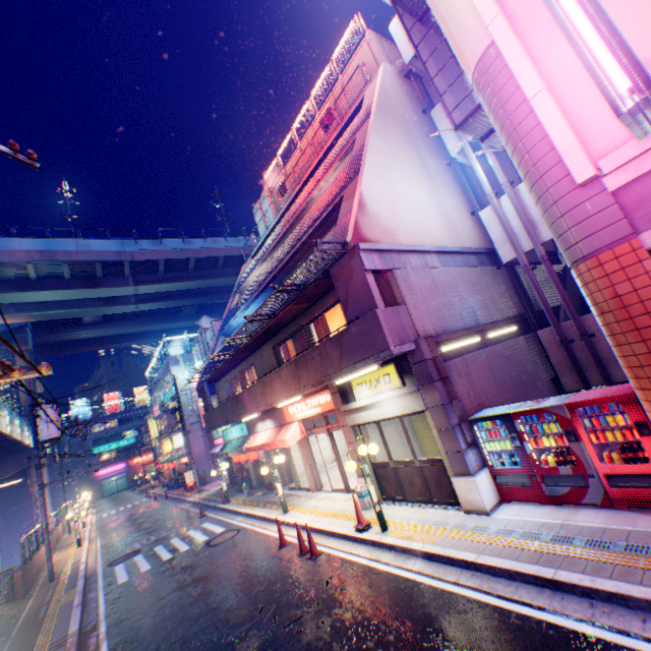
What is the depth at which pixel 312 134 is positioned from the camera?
20.4 m

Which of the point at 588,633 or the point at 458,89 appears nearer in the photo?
the point at 588,633

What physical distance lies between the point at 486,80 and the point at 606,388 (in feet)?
21.9

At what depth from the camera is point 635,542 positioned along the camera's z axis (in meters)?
5.19

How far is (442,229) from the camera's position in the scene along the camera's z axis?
1182 centimetres

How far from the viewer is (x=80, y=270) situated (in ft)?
113

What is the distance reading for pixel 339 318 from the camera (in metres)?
12.6

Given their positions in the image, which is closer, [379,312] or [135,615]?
[379,312]

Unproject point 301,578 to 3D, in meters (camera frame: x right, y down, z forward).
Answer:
(-0.59, 6.21, 8.00)

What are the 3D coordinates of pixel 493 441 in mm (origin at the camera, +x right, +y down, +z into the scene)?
(4174, 2888, 8070)

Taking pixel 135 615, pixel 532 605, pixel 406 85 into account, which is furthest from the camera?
pixel 406 85

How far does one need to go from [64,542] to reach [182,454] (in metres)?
10.0

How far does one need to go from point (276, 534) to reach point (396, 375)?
7475 mm

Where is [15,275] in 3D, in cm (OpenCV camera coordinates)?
(-3038, -494, 3192)

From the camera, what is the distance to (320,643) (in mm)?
5617

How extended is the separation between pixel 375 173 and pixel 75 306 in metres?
42.3

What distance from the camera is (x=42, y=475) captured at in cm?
1565

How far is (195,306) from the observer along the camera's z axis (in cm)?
5597

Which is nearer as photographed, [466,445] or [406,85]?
[466,445]

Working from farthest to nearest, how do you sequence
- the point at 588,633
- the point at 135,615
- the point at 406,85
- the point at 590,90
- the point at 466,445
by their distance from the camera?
the point at 406,85
the point at 135,615
the point at 466,445
the point at 590,90
the point at 588,633

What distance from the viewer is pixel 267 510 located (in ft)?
47.2

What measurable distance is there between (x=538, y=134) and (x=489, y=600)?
26.3ft

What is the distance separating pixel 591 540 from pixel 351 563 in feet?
16.5
